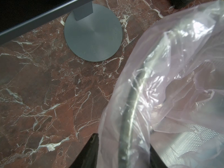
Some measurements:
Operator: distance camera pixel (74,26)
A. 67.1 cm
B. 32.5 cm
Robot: B
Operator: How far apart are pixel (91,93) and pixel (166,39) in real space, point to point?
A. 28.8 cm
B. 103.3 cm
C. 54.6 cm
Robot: A
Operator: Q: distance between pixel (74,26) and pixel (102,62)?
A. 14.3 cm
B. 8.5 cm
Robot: A
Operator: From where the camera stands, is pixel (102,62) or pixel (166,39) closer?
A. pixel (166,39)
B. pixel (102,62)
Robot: A
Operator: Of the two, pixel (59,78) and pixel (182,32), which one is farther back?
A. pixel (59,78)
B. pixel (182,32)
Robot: A
